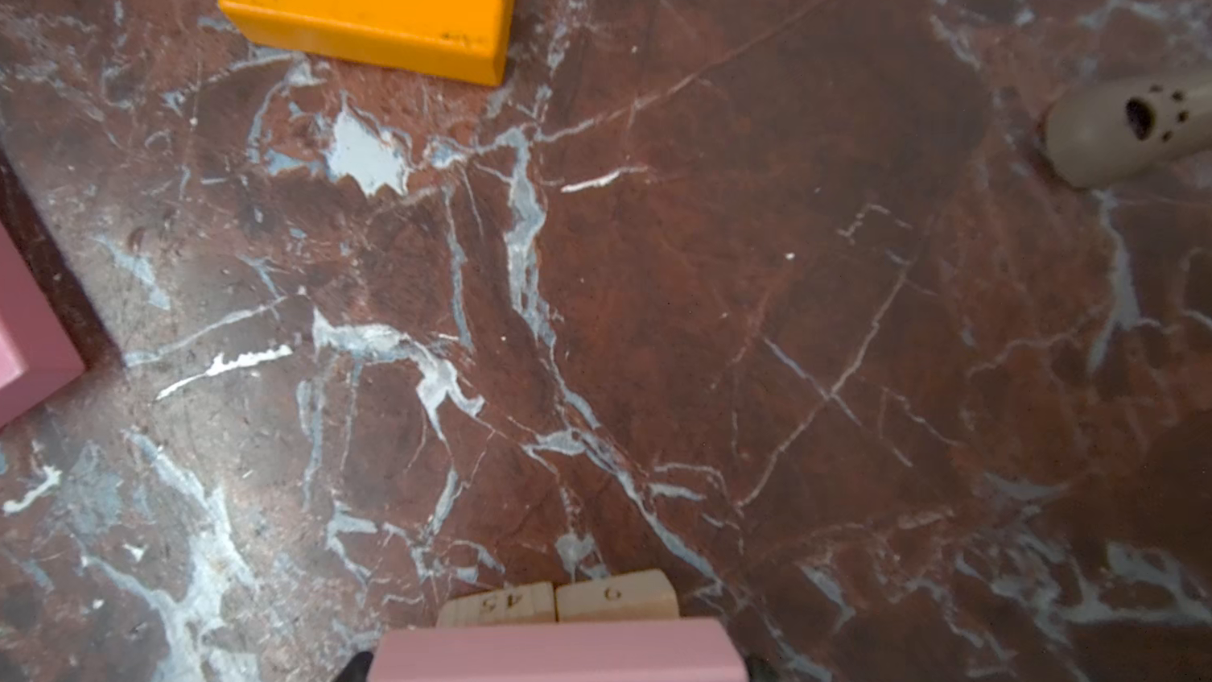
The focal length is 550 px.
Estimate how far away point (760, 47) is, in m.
0.126
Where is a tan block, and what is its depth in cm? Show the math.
Pixel: (637, 596)
Edge pixels: (555, 597), (675, 593)
Size in pixels = √((675 − 555)² + (597 − 593)²) = 120 px
Real size ≈ 2.5 cm
Distance from the camera = focal length × real size ÷ size in pixels = 550 × 2.5 ÷ 120 = 11.5 cm
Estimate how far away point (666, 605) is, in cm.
11.1
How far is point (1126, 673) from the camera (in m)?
0.127
